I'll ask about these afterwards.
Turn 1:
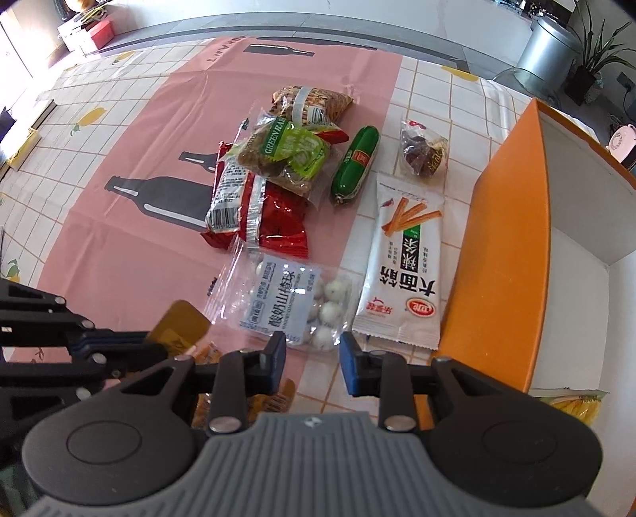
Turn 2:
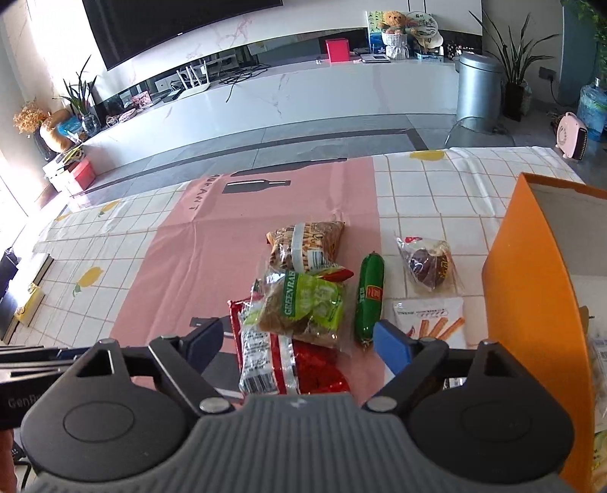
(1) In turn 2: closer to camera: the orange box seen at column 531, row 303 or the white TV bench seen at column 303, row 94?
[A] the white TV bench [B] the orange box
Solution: B
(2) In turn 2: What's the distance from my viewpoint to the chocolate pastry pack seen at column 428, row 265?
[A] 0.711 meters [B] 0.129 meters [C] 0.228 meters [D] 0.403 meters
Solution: C
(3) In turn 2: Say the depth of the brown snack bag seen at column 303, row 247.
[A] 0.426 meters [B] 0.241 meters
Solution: B
